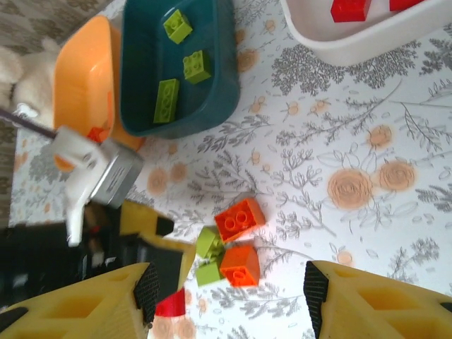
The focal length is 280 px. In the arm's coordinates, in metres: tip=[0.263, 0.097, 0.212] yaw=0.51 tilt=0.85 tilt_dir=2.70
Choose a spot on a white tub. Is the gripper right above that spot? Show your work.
White tub: at (346, 44)
Where the gripper would land: (347, 245)
Error right in the picture ≈ 0.029 m
Error up in the picture ≈ 0.160 m
Picture right, in the arm's axes = (cos(yaw), sin(yaw)) = (cos(0.51), sin(0.51)) = (0.873, 0.488)
Picture up, in the arm's axes = (-sin(yaw), cos(yaw)) = (-0.488, 0.873)
Move = error right * picture right + error up * picture up = 0.029 * (0.873, 0.488) + 0.160 * (-0.488, 0.873) = (-0.053, 0.154) m
Target = tip + move = (0.263, 0.097) + (-0.053, 0.154) = (0.210, 0.251) m
Length of the move = sqrt((-0.053)^2 + 0.154^2) = 0.163 m
Lined up (within 0.02 m)? 0.163 >= 0.02, so no
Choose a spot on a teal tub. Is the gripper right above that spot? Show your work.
Teal tub: at (151, 58)
Where the gripper would land: (347, 245)
Error right in the picture ≈ -0.249 m
Error up in the picture ≈ 0.277 m
Picture right, in the arm's axes = (cos(yaw), sin(yaw)) = (cos(0.51), sin(0.51)) = (0.873, 0.488)
Picture up, in the arm's axes = (-sin(yaw), cos(yaw)) = (-0.488, 0.873)
Move = error right * picture right + error up * picture up = -0.249 * (0.873, 0.488) + 0.277 * (-0.488, 0.873) = (-0.353, 0.120) m
Target = tip + move = (0.263, 0.097) + (-0.353, 0.120) = (-0.090, 0.217) m
Length of the move = sqrt((-0.353)^2 + 0.120^2) = 0.373 m
Lined up (within 0.02 m)? 0.373 >= 0.02, so no
